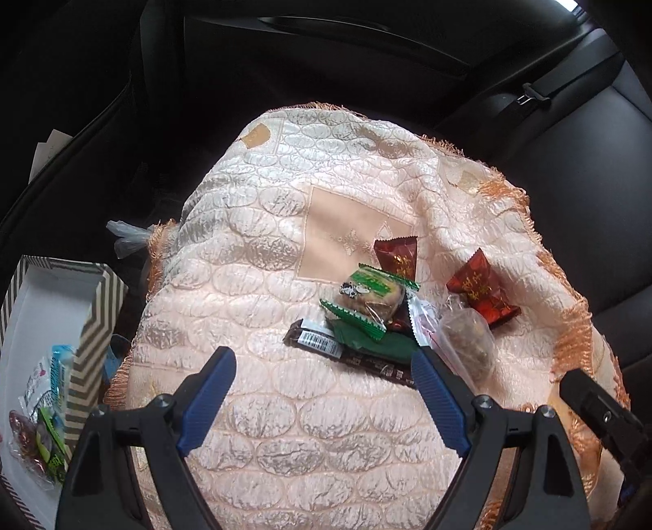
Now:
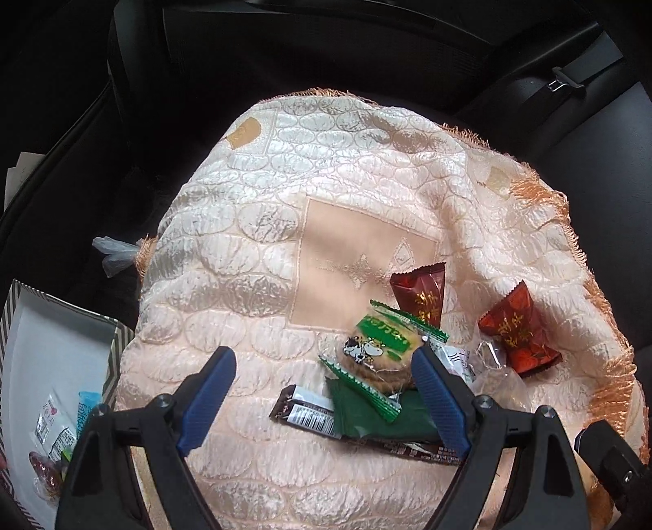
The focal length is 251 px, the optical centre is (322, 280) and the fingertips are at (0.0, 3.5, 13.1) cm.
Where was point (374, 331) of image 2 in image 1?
[362, 280]
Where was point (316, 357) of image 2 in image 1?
[318, 301]
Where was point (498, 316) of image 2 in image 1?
[462, 277]
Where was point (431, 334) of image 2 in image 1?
[406, 285]
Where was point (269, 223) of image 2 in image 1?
[283, 202]
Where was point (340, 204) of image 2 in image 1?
[336, 192]
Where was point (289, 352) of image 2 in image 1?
[297, 296]
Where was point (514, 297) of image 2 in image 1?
[474, 261]
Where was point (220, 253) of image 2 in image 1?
[246, 220]
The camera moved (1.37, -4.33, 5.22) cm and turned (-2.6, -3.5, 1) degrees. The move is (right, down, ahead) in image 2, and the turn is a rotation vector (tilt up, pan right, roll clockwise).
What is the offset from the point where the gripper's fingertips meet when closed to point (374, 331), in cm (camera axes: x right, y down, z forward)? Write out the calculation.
In image 1: (362, 280)
Lens distortion: small
With the camera's turn undone = (362, 280) rotated by (2.6, 3.5, -1) degrees = (378, 268)
Shift in y = 268 - 331 = -63 px
Pixels from centre = 268 - 280 = -12 px
Depth = (focal length · move down - pixels from centre · move ahead) / shift = (251 · (-4.33) - (-12) · 5.22) / (-63) = (-1086.83 - (-62.64)) / (-63) = -1024.19 / (-63) = 16.3 cm
Right of the camera ≈ 3.5 cm
Down from the camera ≈ 3.4 cm
Offset = (right, down, depth) - fingertips = (3.5, 3.4, 16.3) - (0.0, 3.5, 13.1) = (3.5, -0.1, 3.2) cm
Would closing now pinch that exact spot? no
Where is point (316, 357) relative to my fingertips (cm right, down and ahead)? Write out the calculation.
In image 1: (318, 301)
Lens distortion: small
With the camera's turn undone = (318, 301) rotated by (2.6, 3.5, -1) degrees = (334, 290)
Shift in y = 290 - 357 = -67 px
Pixels from centre = 290 - 280 = 10 px
Depth = (focal length · move down - pixels from centre · move ahead) / shift = (251 · (-4.33) - 10 · 5.22) / (-67) = (-1086.83 - 52.2) / (-67) = -1139.03 / (-67) = 17.0 cm
Right of the camera ≈ -0.4 cm
Down from the camera ≈ 5.4 cm
Offset = (right, down, depth) - fingertips = (-0.4, 5.4, 17.0) - (0.0, 3.5, 13.1) = (-0.4, 1.9, 3.9) cm
Would closing now pinch that exact spot? no
